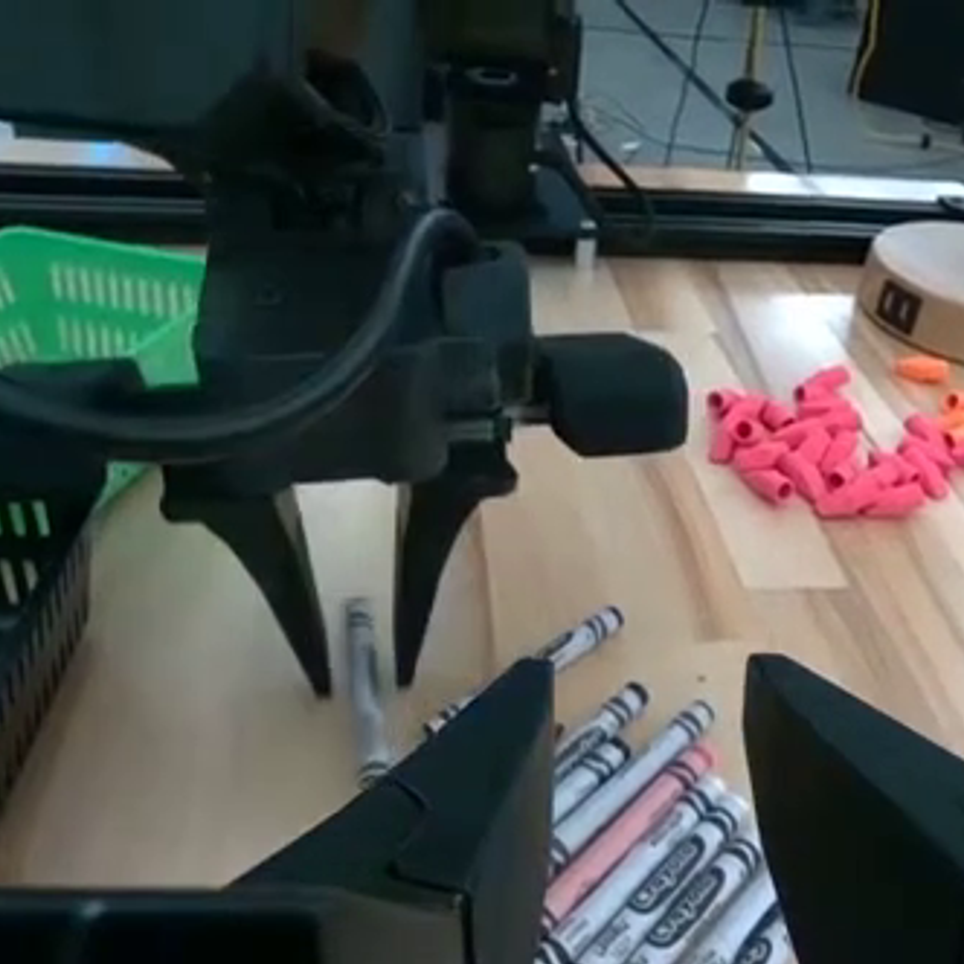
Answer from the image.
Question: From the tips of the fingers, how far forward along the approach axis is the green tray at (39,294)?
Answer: ~33.1 cm

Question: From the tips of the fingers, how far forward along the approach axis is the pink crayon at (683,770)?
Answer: ~13.1 cm

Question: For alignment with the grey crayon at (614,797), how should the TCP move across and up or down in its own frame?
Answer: 0.1 cm to the right; 10.4 cm down

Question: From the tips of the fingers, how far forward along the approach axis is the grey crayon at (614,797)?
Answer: ~12.0 cm

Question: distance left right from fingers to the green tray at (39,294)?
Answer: 24.8 cm to the left

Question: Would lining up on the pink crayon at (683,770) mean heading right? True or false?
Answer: True

